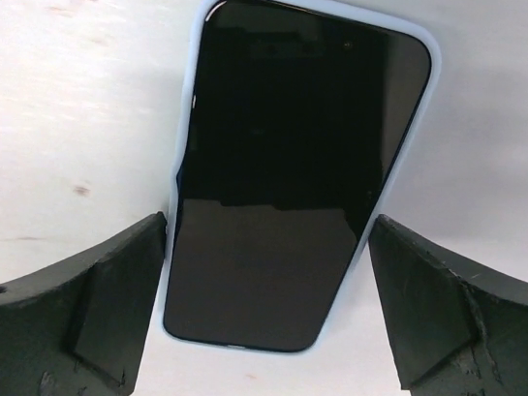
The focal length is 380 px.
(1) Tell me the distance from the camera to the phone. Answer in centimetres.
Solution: 13.1cm
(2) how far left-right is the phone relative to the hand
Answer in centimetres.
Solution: right: 0.8cm
